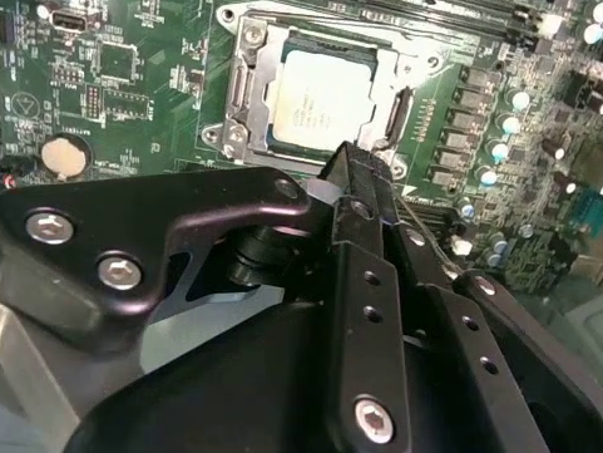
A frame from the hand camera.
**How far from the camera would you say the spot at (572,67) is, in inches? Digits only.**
9.0

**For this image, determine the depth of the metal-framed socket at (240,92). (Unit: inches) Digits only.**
8.8

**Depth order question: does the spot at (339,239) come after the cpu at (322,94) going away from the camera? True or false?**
False.

